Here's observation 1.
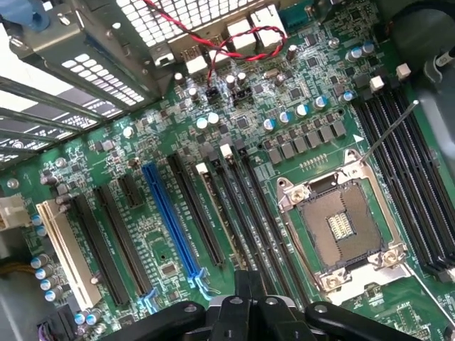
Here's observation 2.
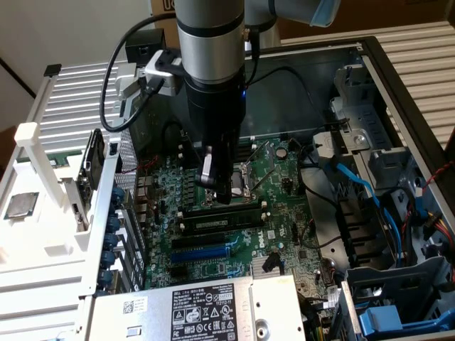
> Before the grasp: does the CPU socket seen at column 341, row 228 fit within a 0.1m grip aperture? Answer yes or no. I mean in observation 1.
yes
